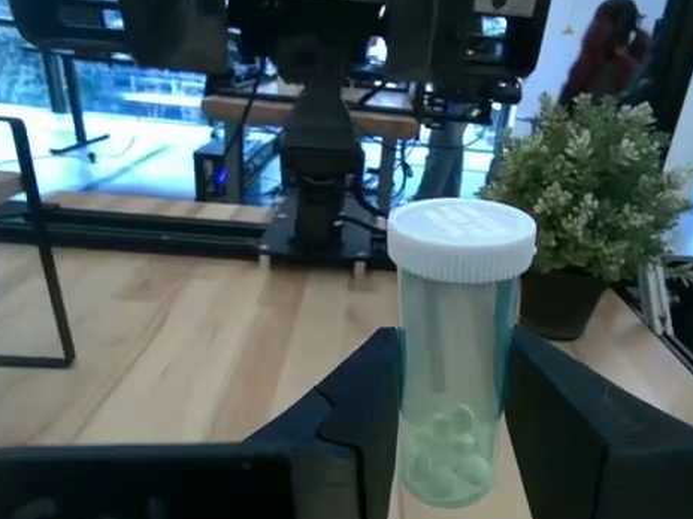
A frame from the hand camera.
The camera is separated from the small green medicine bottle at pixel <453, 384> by 0.093 m.
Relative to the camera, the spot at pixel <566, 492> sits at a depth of 0.066 m.
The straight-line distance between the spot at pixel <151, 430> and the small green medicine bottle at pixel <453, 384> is 0.292 m.
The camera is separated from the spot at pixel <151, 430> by 0.329 m.
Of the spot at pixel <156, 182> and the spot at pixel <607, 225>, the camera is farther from the spot at pixel <156, 182>.
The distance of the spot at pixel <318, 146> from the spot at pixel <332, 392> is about 0.454 m.
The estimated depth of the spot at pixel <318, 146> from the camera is 0.506 m.
